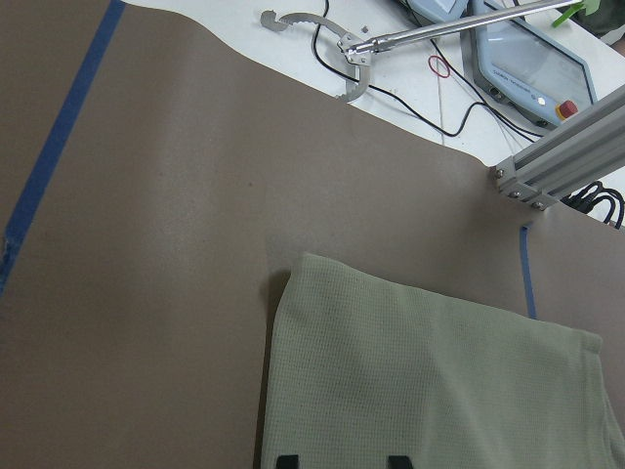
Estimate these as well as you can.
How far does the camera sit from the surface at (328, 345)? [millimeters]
296 millimeters.

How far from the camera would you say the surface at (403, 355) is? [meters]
Depth: 0.323 meters.

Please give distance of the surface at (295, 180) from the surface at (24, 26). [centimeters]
Just about 19.9 centimeters.

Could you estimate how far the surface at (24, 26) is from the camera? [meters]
Close to 0.285 meters.

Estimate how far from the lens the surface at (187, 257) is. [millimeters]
It's 277 millimeters away.

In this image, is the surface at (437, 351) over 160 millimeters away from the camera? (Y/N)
Y

